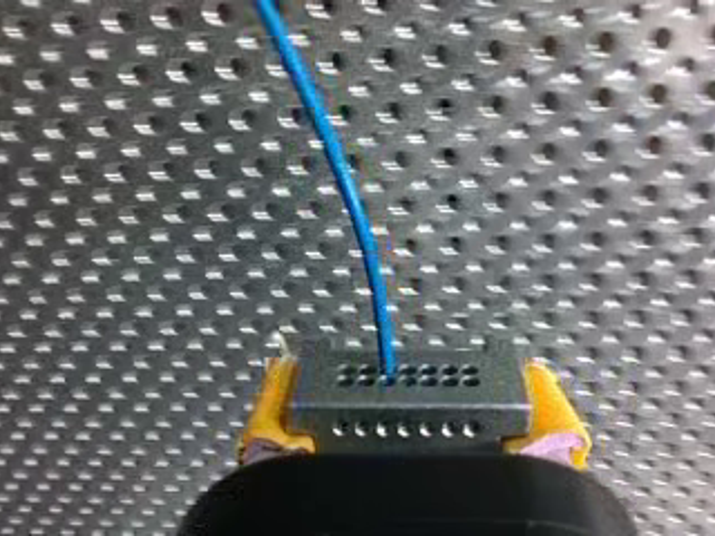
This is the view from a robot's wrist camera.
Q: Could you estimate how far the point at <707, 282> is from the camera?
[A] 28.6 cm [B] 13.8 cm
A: A
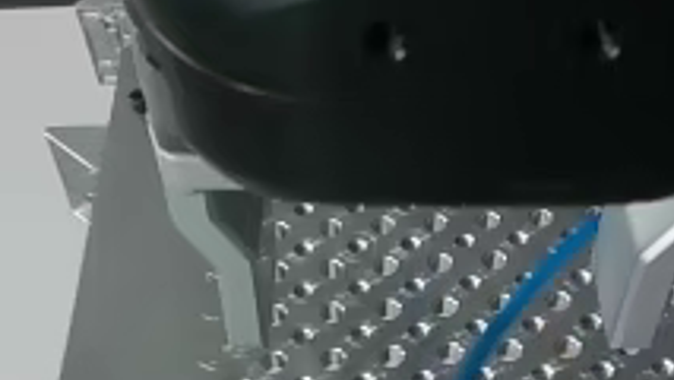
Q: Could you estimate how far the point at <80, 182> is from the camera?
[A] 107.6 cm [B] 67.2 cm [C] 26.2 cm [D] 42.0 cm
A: D
